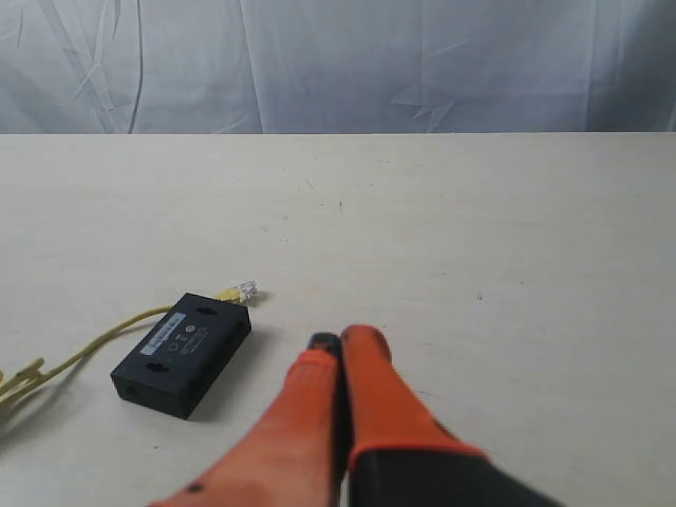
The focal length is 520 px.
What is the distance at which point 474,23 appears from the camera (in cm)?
70.1

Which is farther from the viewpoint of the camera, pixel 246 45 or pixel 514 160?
pixel 246 45

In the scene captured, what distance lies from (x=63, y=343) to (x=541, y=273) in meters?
0.375

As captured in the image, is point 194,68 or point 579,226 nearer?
point 579,226

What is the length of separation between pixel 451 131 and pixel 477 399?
536 millimetres

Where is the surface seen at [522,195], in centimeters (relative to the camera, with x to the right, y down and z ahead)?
(18.7, -3.7, 52.9)

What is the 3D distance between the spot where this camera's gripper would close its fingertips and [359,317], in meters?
0.278

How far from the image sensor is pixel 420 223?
1.636ft

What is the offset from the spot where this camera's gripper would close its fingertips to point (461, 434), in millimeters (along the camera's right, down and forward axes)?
(71, 85, 188)

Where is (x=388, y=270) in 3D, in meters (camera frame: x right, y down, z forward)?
(0.043, 0.033, 0.441)

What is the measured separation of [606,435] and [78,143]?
699mm

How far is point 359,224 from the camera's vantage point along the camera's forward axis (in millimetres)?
504

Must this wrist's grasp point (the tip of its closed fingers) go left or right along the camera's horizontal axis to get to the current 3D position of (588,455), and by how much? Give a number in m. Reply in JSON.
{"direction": "right", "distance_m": 0.138}

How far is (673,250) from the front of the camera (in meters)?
0.438

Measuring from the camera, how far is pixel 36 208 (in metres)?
0.570

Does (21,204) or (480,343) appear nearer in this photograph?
(480,343)

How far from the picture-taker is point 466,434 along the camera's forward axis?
30.8cm

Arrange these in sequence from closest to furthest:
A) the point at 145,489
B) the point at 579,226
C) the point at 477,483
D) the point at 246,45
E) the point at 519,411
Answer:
the point at 477,483 → the point at 145,489 → the point at 519,411 → the point at 579,226 → the point at 246,45

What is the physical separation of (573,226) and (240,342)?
313 mm

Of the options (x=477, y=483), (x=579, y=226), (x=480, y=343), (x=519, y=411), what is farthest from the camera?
(x=579, y=226)

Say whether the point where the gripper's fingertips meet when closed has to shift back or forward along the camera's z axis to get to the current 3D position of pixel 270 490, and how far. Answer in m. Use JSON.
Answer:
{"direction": "back", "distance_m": 0.059}

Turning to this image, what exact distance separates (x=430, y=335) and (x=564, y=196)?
0.242 metres

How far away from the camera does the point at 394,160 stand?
0.617 m

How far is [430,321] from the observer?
1.271ft

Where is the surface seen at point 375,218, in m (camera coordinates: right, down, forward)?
(0.038, -0.014, 0.511)

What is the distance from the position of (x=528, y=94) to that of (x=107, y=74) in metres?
0.649

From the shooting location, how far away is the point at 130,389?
32.9cm
